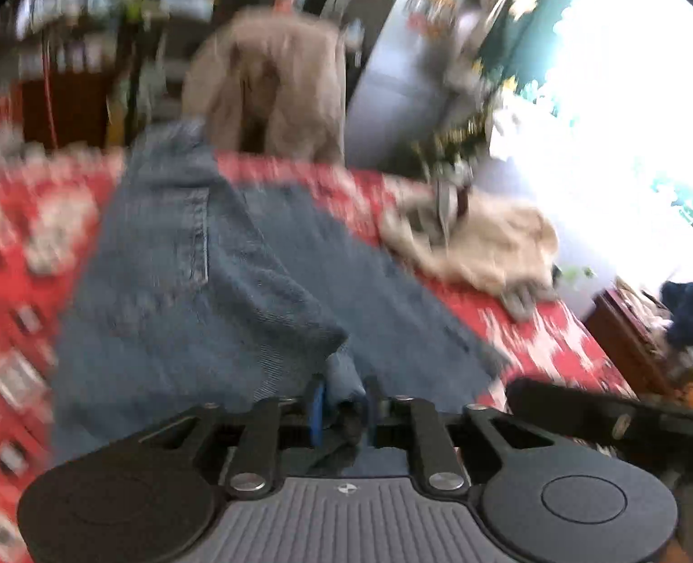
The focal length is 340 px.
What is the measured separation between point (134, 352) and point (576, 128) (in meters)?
1.386

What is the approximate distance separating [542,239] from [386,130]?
52.21 inches

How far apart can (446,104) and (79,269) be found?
70.12 inches

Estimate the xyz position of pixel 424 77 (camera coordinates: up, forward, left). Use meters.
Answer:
(1.008, 1.408, -0.377)

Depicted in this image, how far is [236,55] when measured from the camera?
30.71 inches

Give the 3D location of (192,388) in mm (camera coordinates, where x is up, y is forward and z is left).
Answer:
(-59, 170, 87)

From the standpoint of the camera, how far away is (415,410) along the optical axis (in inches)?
3.68

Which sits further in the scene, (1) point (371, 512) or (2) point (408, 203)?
(2) point (408, 203)

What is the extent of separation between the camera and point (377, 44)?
4.015ft

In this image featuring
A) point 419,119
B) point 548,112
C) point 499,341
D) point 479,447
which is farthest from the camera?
point 419,119

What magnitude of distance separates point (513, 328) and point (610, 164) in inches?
39.36

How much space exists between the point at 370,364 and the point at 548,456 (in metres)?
0.182

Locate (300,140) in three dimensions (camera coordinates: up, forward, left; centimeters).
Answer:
(43.3, 96.1, 13.9)

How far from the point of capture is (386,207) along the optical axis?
0.491m

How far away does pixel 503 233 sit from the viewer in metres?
0.398

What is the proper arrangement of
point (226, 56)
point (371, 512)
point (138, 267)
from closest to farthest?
point (371, 512) → point (138, 267) → point (226, 56)

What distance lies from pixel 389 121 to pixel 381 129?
5.7cm

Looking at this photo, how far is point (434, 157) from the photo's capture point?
1.483m

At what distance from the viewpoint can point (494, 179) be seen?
1.384 m

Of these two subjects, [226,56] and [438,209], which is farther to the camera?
[226,56]

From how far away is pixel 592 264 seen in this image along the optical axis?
98.6 cm

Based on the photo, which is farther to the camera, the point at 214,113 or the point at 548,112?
the point at 548,112

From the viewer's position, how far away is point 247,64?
2.649 ft
